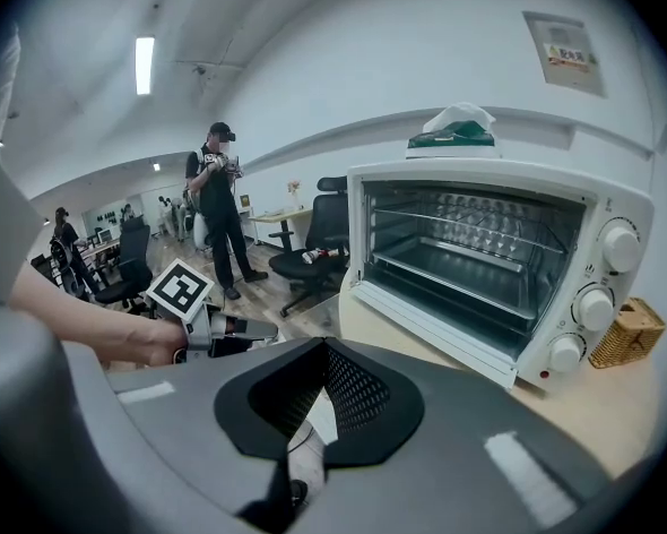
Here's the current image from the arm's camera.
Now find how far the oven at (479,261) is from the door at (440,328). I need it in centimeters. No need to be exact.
About 22 cm
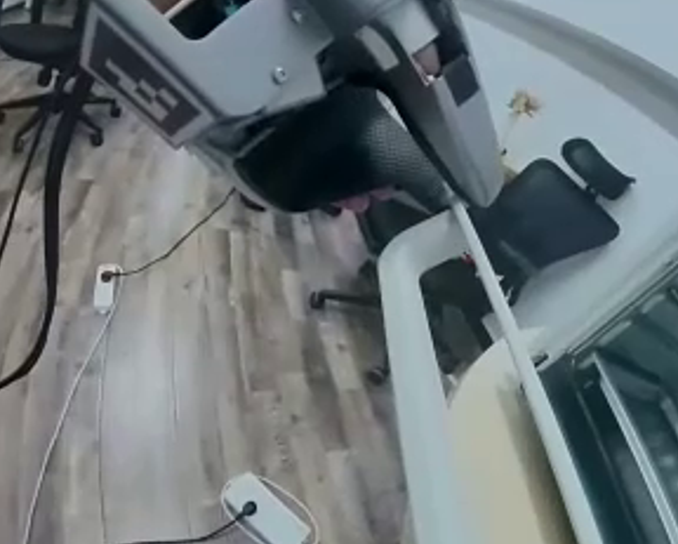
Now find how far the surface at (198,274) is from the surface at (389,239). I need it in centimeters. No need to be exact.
About 69 cm
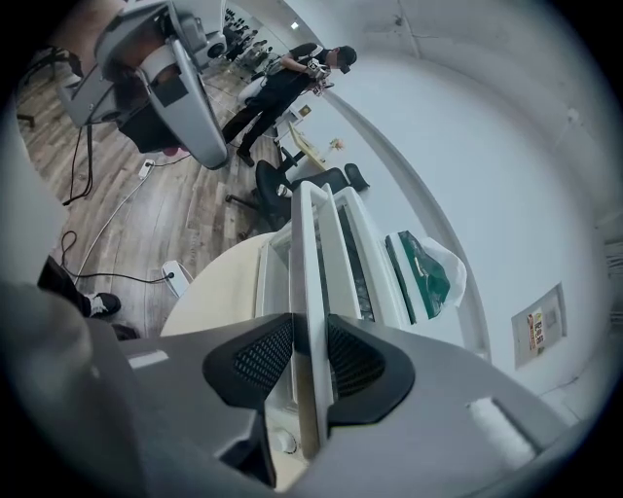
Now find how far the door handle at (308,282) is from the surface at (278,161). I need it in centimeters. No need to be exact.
About 267 cm
